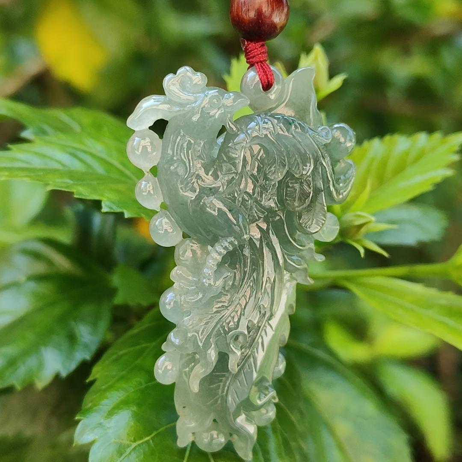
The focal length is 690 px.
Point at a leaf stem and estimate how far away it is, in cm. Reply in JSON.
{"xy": [388, 271], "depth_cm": 11.7}
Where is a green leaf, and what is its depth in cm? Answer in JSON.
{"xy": [410, 225], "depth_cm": 15.2}
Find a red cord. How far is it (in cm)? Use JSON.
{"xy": [259, 62], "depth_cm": 10.2}
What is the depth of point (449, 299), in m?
0.114
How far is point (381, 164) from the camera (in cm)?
13.3
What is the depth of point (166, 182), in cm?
9.4
